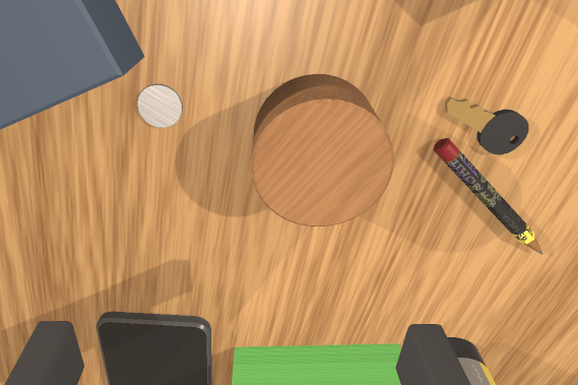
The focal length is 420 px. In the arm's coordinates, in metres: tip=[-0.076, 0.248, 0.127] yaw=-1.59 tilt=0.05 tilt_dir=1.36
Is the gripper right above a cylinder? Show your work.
Cylinder: at (320, 151)
Spot straight below the gripper: (252, 197)
Gap right in the picture: about 0.025 m
Gap up in the picture: about 0.043 m
Picture right, in the arm's axes = (cos(yaw), sin(yaw)) = (cos(-1.59), sin(-1.59)) = (-0.019, -1.000)
Picture up, in the arm's axes = (-sin(yaw), cos(yaw)) = (1.000, -0.019)
Move = gap right * picture right + gap up * picture up = 0.025 * (-0.019, -1.000) + 0.043 * (1.000, -0.019) = (0.043, -0.026) m
Target = tip + move = (-0.076, 0.248) + (0.043, -0.026) = (-0.033, 0.222) m
Distance to move = sqrt(0.043^2 + (-0.026)^2) = 0.050 m
Lined up (within 0.02 m)? 0.050 >= 0.02, so no
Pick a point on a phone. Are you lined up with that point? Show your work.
Phone: at (158, 375)
Spot straight below the gripper: (252, 197)
Gap right in the picture: about -0.057 m
Gap up in the picture: about -0.131 m
Picture right, in the arm's axes = (cos(yaw), sin(yaw)) = (cos(-1.59), sin(-1.59)) = (-0.019, -1.000)
Picture up, in the arm's axes = (-sin(yaw), cos(yaw)) = (1.000, -0.019)
Move = gap right * picture right + gap up * picture up = -0.057 * (-0.019, -1.000) + (-0.131) * (1.000, -0.019) = (-0.130, 0.059) m
Target = tip + move = (-0.076, 0.248) + (-0.130, 0.059) = (-0.206, 0.307) m
Distance to move = sqrt((-0.130)^2 + 0.059^2) = 0.143 m
Lined up (within 0.02 m)? 0.143 >= 0.02, so no
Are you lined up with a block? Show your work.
Block: at (20, 46)
Spot straight below the gripper: (252, 197)
Gap right in the picture: about -0.081 m
Gap up in the picture: about 0.077 m
Picture right, in the arm's axes = (cos(yaw), sin(yaw)) = (cos(-1.59), sin(-1.59)) = (-0.019, -1.000)
Picture up, in the arm's axes = (-sin(yaw), cos(yaw)) = (1.000, -0.019)
Move = gap right * picture right + gap up * picture up = -0.081 * (-0.019, -1.000) + 0.077 * (1.000, -0.019) = (0.079, 0.080) m
Target = tip + move = (-0.076, 0.248) + (0.079, 0.080) = (0.003, 0.328) m
Distance to move = sqrt(0.079^2 + 0.080^2) = 0.112 m
Lined up (within 0.02 m)? 0.112 >= 0.02, so no
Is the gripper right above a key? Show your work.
Key: at (491, 125)
Spot straight below the gripper: (252, 197)
Gap right in the picture: about 0.103 m
Gap up in the picture: about 0.044 m
Picture right, in the arm's axes = (cos(yaw), sin(yaw)) = (cos(-1.59), sin(-1.59)) = (-0.019, -1.000)
Picture up, in the arm's axes = (-sin(yaw), cos(yaw)) = (1.000, -0.019)
Move = gap right * picture right + gap up * picture up = 0.103 * (-0.019, -1.000) + 0.044 * (1.000, -0.019) = (0.042, -0.104) m
Target = tip + move = (-0.076, 0.248) + (0.042, -0.104) = (-0.034, 0.144) m
Distance to move = sqrt(0.042^2 + (-0.104)^2) = 0.112 m
Lined up (within 0.02 m)? 0.112 >= 0.02, so no
